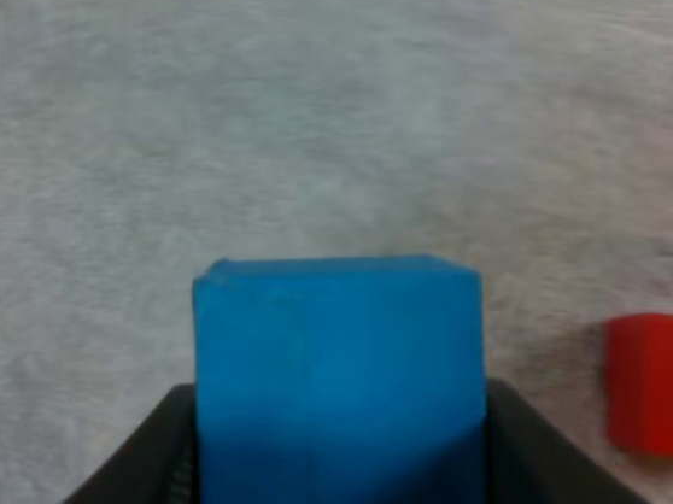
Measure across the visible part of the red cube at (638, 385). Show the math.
Real span ≈ 4.2 cm
Opposite edges: (638, 314), (638, 453)
Apparent span = 453 − 314 = 139 px
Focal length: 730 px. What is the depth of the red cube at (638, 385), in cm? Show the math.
Depth = focal length × real span / apparent span = 730 × 4.2 / 139 = 22.1 cm
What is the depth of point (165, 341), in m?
0.257
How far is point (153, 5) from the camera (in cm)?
28.2
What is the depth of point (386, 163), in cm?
26.3
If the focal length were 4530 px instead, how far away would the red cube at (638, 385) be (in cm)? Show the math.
Depth = focal length × real span / apparent span = 4530 × 4.2 / 139 = 136.9 cm
